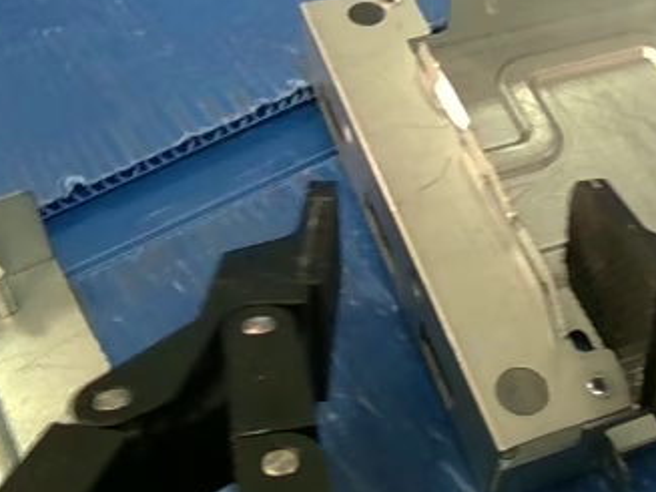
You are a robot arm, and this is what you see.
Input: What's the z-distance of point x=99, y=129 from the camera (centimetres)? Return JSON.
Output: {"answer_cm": 22.3}
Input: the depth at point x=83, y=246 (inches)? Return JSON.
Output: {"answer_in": 8.0}
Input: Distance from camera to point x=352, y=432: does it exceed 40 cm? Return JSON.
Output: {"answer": false}
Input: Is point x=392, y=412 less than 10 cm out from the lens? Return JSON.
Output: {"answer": false}
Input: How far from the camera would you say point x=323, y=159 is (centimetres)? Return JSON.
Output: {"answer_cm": 21.7}
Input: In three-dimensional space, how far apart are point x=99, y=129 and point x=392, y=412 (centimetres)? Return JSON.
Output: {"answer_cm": 10.5}
